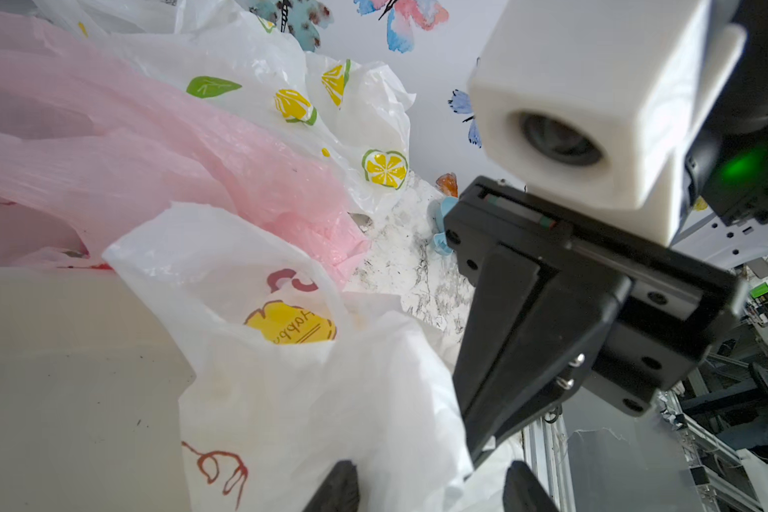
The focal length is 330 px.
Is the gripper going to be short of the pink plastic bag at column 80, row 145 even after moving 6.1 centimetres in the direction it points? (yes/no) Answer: Yes
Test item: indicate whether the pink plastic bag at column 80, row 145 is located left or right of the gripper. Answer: Left
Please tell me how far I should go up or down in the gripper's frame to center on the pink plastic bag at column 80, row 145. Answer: Up 7.1 centimetres
